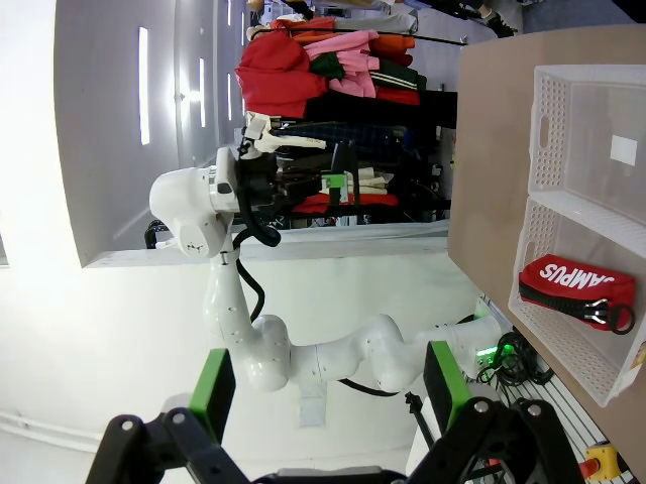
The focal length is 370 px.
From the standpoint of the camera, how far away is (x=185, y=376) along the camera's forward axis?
7.007 ft

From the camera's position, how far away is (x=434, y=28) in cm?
272.0

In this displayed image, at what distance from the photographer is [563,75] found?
1.413ft

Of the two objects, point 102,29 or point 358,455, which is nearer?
point 102,29

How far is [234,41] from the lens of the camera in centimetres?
515.5

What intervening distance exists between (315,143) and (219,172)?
52.29 inches

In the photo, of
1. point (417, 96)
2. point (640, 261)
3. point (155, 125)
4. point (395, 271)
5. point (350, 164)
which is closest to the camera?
point (640, 261)

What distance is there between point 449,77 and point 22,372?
409.5 cm

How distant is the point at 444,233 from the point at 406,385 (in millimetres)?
1657

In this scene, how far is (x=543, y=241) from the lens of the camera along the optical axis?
1.839ft

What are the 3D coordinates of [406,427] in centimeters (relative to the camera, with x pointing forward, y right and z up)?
(257.6, 64.5, -141.2)

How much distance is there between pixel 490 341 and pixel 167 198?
0.89 m

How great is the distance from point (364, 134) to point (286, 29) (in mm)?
688

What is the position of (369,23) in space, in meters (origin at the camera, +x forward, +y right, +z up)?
(1.780, 0.259, 1.247)

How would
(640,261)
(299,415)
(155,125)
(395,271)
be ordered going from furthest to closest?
(155,125) > (299,415) > (395,271) > (640,261)

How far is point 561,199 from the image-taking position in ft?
1.59

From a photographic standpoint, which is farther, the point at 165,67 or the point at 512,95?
the point at 165,67

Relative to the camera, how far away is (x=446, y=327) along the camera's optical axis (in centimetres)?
101.1

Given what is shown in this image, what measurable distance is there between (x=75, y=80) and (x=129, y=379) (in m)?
1.94

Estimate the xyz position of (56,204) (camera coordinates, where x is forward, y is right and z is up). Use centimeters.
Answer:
(166.3, -150.2, 23.7)

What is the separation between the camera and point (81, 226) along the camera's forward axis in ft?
6.03

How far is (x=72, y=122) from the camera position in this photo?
165.7cm

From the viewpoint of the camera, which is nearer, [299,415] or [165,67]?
[299,415]
